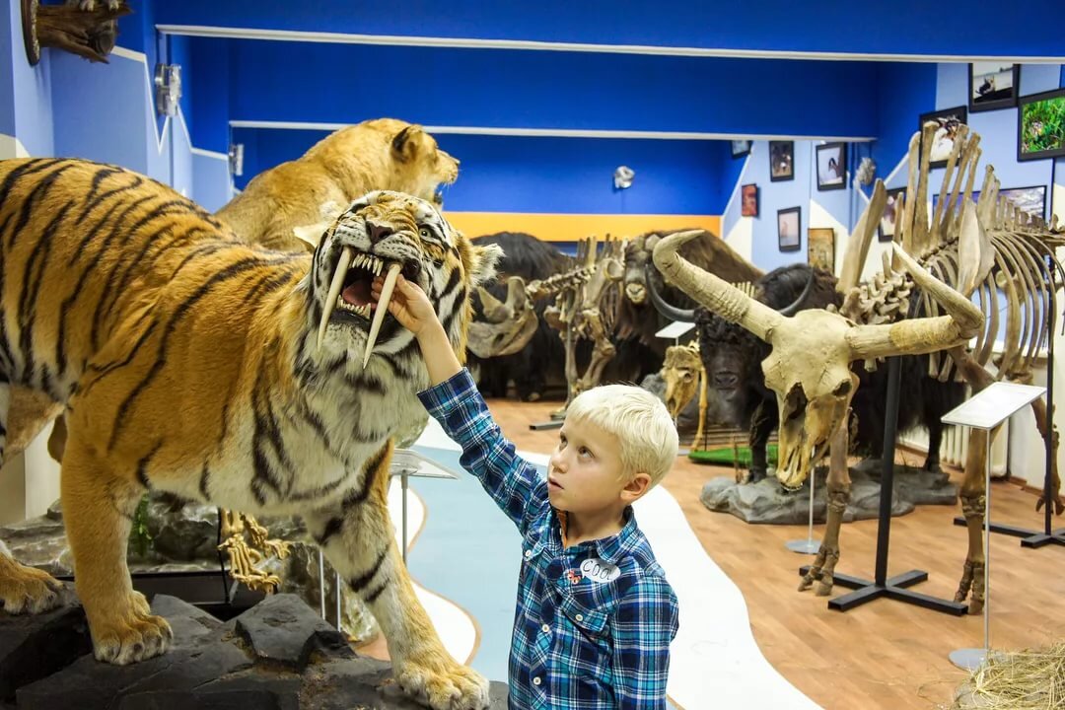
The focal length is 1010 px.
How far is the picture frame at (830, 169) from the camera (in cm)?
831.2
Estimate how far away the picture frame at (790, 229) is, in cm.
911.7
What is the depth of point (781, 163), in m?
8.91
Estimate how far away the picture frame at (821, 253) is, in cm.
867.2
